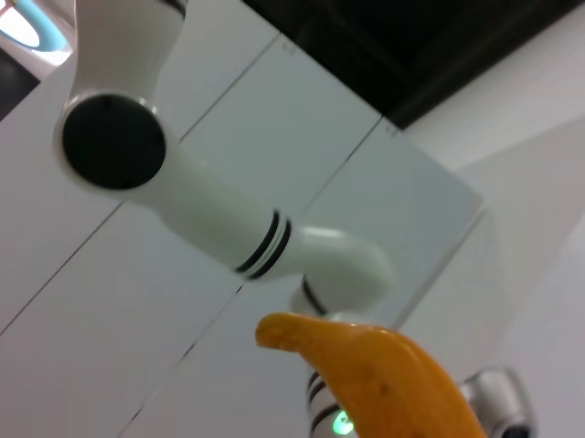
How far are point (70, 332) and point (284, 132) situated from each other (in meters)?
0.622

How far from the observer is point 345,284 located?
40.2 cm

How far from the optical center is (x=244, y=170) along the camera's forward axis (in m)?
1.245

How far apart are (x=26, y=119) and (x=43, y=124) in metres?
0.033

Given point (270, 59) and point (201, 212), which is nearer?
point (201, 212)

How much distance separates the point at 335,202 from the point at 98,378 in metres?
0.623

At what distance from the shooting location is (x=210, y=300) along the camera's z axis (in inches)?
46.47

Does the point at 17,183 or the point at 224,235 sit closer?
the point at 224,235

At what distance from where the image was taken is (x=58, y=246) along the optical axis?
44.58 inches

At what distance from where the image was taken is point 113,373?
1.130 metres

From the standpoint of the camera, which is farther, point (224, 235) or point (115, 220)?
point (115, 220)

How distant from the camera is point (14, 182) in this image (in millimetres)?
1132

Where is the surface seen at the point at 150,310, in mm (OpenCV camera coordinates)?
(-309, 187, 1157)

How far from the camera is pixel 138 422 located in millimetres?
1116

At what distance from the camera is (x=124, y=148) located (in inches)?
13.61

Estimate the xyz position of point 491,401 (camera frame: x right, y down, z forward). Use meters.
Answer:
(0.108, 0.101, 0.313)

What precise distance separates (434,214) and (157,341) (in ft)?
2.240

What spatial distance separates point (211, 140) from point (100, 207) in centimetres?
27.8

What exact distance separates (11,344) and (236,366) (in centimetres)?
44.5

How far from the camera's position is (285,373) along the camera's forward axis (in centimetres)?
118.4

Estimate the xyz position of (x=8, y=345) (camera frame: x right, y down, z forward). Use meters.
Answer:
(-0.572, 0.246, 1.103)
